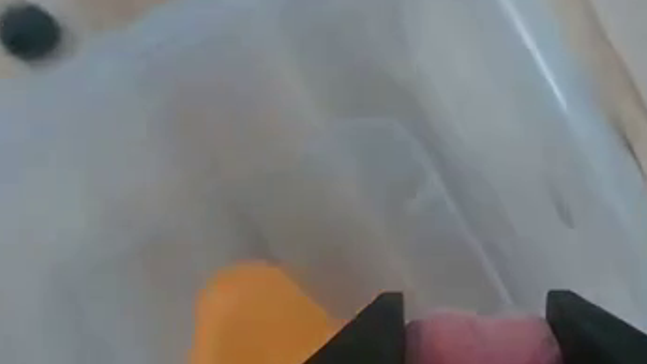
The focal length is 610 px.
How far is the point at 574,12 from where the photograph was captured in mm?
178

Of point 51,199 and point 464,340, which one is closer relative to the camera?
point 464,340

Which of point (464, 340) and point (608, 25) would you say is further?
point (608, 25)

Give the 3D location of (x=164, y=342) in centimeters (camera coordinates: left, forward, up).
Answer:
(4.5, 18.2, -4.6)

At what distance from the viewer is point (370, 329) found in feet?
0.282

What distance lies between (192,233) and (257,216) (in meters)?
0.019

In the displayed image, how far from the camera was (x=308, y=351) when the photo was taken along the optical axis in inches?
5.58

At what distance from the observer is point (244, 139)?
18.2 cm

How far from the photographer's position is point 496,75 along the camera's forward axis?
0.178m

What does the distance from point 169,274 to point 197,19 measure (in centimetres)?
7.4

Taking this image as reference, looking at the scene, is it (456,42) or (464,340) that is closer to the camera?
(464,340)

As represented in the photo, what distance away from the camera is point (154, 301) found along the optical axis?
0.183 meters

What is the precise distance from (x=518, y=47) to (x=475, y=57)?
1.4 centimetres

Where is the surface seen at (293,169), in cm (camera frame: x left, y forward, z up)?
(0.8, 18.1, 0.3)

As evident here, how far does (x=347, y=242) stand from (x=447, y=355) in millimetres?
94

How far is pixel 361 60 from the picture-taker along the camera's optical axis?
18.1 cm

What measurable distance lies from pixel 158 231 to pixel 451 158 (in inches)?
3.43

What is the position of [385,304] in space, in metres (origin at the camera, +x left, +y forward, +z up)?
(-0.010, 0.097, -0.020)

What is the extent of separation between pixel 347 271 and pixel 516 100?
72mm

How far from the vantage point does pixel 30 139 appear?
0.611 ft

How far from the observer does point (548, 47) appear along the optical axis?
178 millimetres
